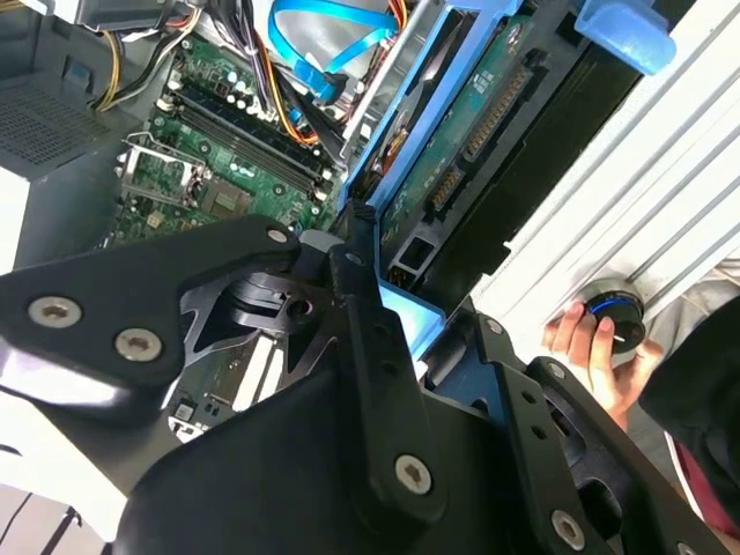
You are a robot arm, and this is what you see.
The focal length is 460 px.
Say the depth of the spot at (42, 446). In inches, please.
Depth: 2.5in.
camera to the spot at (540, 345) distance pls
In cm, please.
Depth: 51.8cm.
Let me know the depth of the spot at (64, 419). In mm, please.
Approximately 62mm.
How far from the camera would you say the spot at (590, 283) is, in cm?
Roughly 48.0cm.
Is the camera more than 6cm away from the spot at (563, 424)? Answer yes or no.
yes
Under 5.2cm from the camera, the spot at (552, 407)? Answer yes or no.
no
